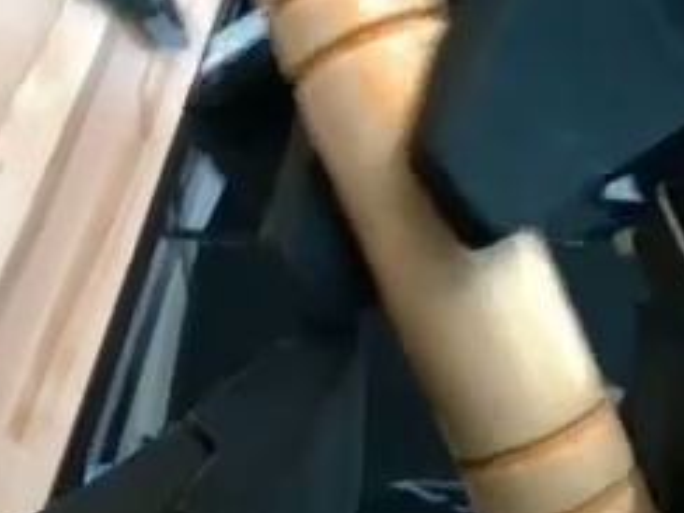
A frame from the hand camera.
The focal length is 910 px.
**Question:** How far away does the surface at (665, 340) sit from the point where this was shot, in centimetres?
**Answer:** The depth is 8.9 cm.

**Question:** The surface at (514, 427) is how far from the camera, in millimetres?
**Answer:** The depth is 86 mm.

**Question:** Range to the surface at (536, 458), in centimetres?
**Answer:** Roughly 8.6 cm.

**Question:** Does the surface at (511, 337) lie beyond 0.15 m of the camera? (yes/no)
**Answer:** no

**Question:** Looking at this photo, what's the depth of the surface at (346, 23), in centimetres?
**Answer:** The camera is 8.8 cm from the surface at (346, 23).

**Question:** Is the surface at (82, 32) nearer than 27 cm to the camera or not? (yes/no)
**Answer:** no

